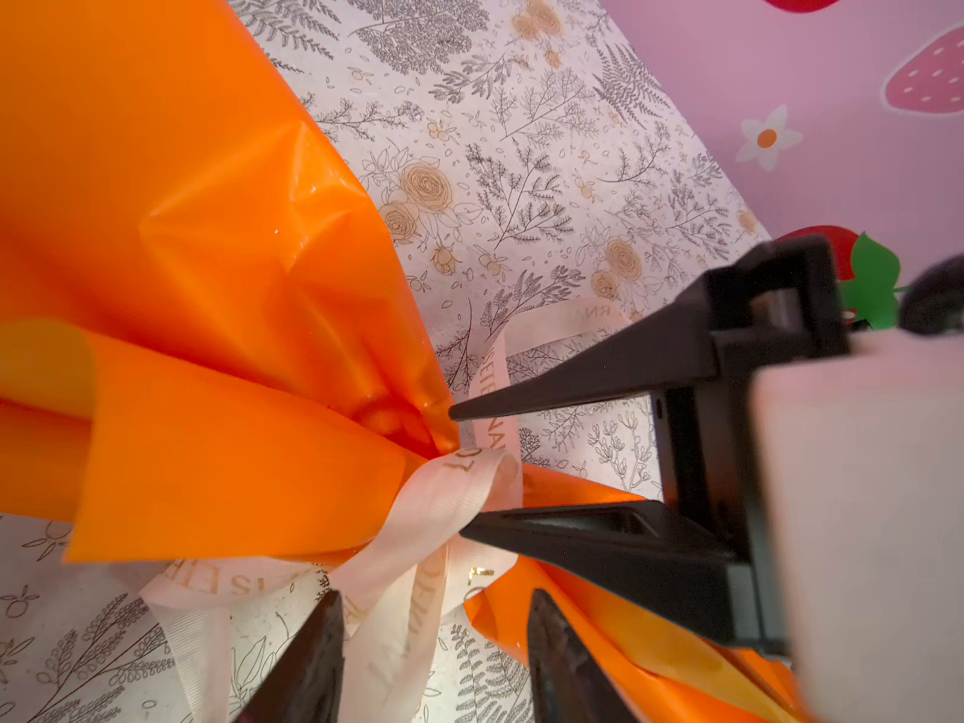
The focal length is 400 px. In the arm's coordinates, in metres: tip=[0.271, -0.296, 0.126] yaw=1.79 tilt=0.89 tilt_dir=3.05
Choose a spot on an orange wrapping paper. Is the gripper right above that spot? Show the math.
Orange wrapping paper: pixel (176, 259)
Spot straight below the gripper: (385, 594)
Gap right in the picture ~ -0.075 m
Gap up in the picture ~ 0.091 m
Picture right, in the arm's axes = (cos(yaw), sin(yaw)) = (cos(1.79), sin(1.79)) = (-0.217, 0.976)
Picture up, in the arm's axes = (-sin(yaw), cos(yaw)) = (-0.976, -0.217)
Move = gap right * picture right + gap up * picture up = -0.075 * (-0.217, 0.976) + 0.091 * (-0.976, -0.217) = (-0.073, -0.093) m
Target = tip + move = (0.271, -0.296) + (-0.073, -0.093) = (0.198, -0.389) m
Distance to move = sqrt((-0.073)**2 + (-0.093)**2) = 0.118 m
Lined up (within 0.02 m)? 0.118 >= 0.02, so no
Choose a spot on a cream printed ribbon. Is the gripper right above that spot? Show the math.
Cream printed ribbon: pixel (389, 646)
Spot straight below the gripper: (385, 594)
Gap right in the picture ~ 0.000 m
Gap up in the picture ~ -0.012 m
Picture right, in the arm's axes = (cos(yaw), sin(yaw)) = (cos(1.79), sin(1.79)) = (-0.217, 0.976)
Picture up, in the arm's axes = (-sin(yaw), cos(yaw)) = (-0.976, -0.217)
Move = gap right * picture right + gap up * picture up = 0.000 * (-0.217, 0.976) + (-0.012) * (-0.976, -0.217) = (0.012, 0.003) m
Target = tip + move = (0.271, -0.296) + (0.012, 0.003) = (0.283, -0.293) m
Distance to move = sqrt(0.012**2 + 0.003**2) = 0.012 m
Lined up (within 0.02 m)? 0.012 < 0.02, so yes
